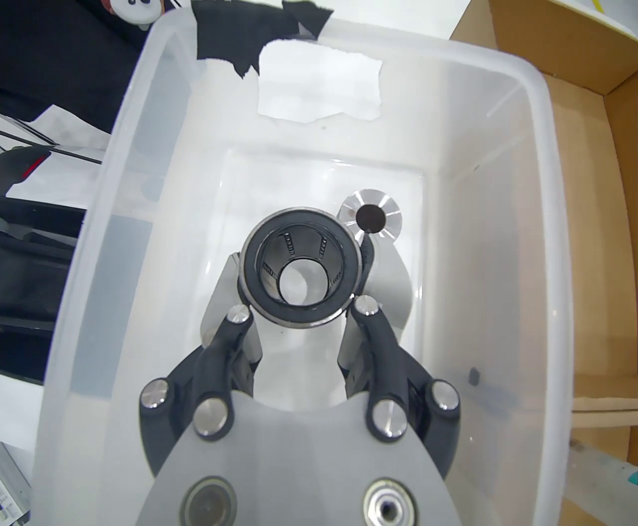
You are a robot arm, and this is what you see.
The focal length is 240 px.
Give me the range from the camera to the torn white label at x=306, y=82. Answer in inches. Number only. 5.3
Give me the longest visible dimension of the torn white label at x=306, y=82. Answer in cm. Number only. 6.9
